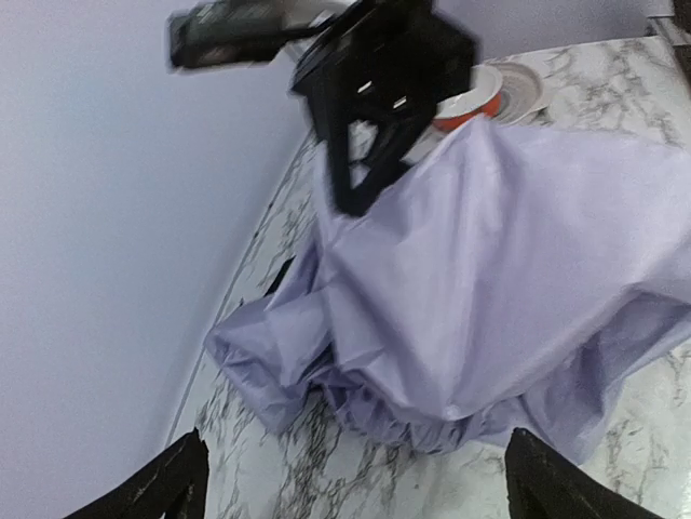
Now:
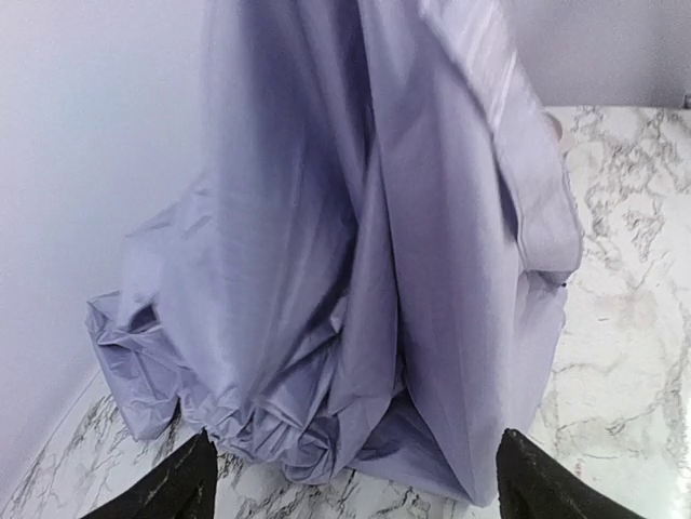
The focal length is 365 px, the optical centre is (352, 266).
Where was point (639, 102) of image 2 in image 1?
[606, 30]
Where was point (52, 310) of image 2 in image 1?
[137, 344]
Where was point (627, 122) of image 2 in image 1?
[597, 59]
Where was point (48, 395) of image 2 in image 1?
[153, 416]
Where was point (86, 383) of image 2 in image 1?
[184, 394]
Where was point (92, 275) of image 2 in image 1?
[162, 301]
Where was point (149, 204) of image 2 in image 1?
[192, 225]
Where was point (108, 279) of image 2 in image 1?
[176, 300]
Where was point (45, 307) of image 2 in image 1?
[130, 343]
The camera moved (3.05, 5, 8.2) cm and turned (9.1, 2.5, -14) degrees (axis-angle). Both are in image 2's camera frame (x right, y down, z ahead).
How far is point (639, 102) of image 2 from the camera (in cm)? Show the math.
Same point in image 1: (606, 30)
Lens distortion: too large to triangulate
Depth by eye ≈ 43.6 cm
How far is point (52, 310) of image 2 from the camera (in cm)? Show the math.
Same point in image 1: (137, 344)
Lens distortion: too large to triangulate
Depth by eye ≈ 40.7 cm
